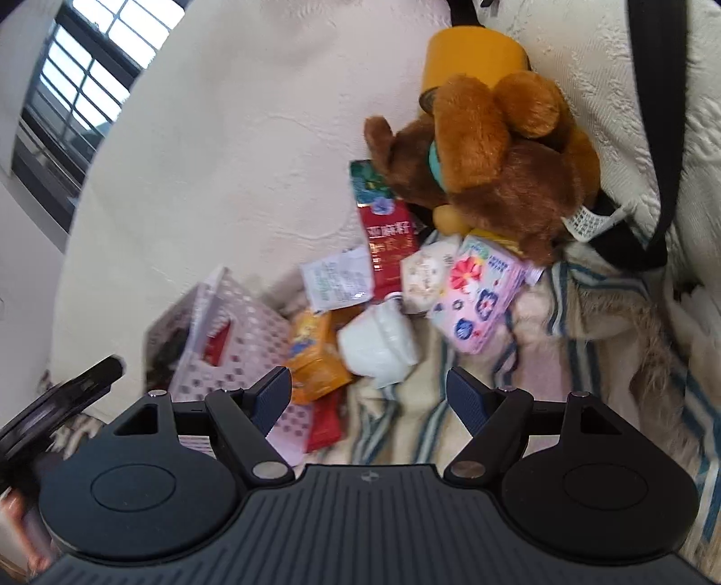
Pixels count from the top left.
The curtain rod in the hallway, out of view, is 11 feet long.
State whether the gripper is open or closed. open
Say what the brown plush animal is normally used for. It is normally used as a soft toy for playing or cuddling.
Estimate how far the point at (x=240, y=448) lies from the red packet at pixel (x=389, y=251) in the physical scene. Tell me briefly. I'd say 0.273 m.
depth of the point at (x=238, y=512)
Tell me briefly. 0.045 m.
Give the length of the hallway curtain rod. 11 feet
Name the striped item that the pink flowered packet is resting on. a striped blanket
